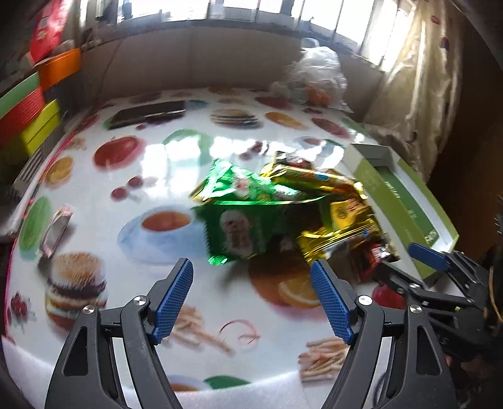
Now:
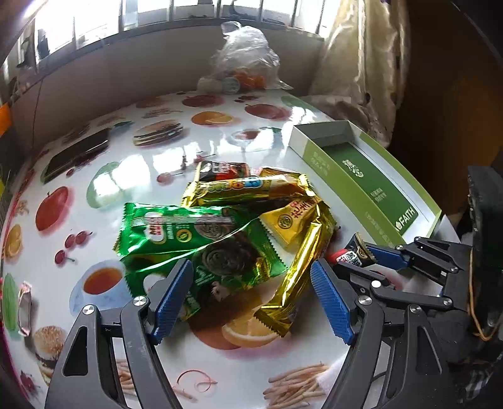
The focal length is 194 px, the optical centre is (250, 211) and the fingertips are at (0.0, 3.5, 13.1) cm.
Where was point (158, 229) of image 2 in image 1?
[244, 187]
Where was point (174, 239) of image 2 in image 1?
[256, 199]
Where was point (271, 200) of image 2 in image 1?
[332, 195]
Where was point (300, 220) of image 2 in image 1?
[352, 215]
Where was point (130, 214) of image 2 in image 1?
[218, 169]
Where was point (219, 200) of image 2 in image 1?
[292, 182]
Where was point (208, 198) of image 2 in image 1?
[284, 178]
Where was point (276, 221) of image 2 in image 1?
[334, 211]
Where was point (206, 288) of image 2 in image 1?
[277, 237]
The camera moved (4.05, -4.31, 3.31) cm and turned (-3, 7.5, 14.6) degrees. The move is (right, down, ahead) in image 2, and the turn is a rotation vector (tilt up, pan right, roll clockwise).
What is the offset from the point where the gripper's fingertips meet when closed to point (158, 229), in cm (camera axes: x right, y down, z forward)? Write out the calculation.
In image 1: (244, 187)
Lens distortion: too large to triangulate
Depth by eye ~ 15.2 cm
Right of the camera ~ -7.8 cm
Down from the camera ~ 1.5 cm
Offset = (right, down, depth) - fingertips = (-7.8, 1.5, 15.2) - (0.0, 3.5, 13.1) = (-7.8, -2.0, 2.1) cm
Would the fingertips close on that exact spot? no
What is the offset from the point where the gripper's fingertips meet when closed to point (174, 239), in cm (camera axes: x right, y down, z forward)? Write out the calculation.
In image 1: (256, 199)
Lens distortion: too large to triangulate
Depth by eye ~ 15.3 cm
Right of the camera ~ -6.3 cm
Down from the camera ~ 2.4 cm
Offset = (right, down, depth) - fingertips = (-6.3, 2.4, 15.3) - (0.0, 3.5, 13.1) = (-6.3, -1.1, 2.2) cm
Would the fingertips close on that exact spot? no
